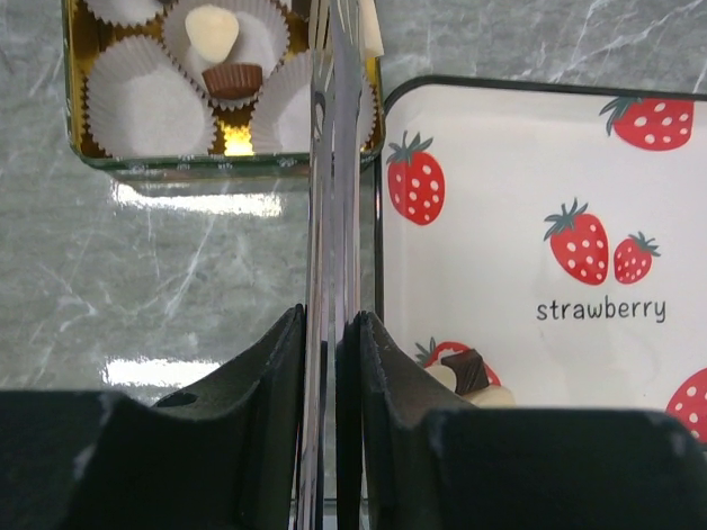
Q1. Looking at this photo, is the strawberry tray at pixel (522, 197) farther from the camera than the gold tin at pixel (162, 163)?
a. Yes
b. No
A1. a

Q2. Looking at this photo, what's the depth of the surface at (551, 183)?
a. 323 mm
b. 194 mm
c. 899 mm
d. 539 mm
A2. a

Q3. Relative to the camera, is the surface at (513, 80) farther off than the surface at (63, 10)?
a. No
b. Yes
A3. b

